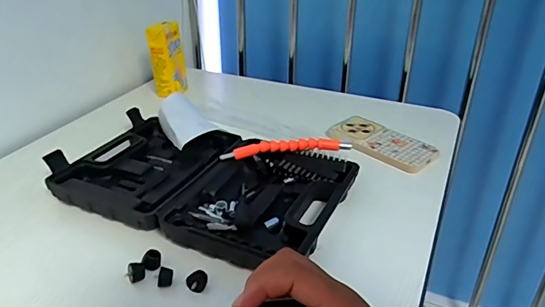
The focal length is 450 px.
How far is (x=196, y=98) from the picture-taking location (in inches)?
43.18

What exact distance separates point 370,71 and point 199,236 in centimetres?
77.7

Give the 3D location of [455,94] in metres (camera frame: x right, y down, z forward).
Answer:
(0.492, -0.158, 1.202)

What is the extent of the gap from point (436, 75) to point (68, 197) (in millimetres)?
944

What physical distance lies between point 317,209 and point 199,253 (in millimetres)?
169

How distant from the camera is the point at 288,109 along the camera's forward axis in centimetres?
100.4

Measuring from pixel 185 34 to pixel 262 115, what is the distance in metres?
0.265

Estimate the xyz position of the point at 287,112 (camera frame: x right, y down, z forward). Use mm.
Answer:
(34, -92, 1015)

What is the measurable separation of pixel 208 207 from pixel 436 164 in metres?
0.335

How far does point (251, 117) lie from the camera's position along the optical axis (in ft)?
3.544

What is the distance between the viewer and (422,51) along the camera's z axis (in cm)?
108.9

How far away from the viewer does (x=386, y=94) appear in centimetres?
114.4

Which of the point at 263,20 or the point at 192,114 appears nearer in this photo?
the point at 192,114

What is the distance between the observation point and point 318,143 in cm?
59.0

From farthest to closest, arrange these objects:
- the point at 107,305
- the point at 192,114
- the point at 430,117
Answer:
the point at 430,117 > the point at 192,114 > the point at 107,305

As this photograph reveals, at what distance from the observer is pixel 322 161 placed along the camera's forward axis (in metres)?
0.581

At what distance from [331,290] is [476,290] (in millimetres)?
1075

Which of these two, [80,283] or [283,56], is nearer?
[80,283]

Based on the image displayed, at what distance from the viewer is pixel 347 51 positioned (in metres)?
0.978

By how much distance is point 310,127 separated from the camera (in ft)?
3.369

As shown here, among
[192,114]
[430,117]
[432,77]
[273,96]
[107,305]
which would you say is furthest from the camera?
[432,77]

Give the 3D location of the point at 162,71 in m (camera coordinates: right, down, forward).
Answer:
(-0.205, -0.152, 0.832)

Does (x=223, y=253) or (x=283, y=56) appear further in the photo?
(x=283, y=56)
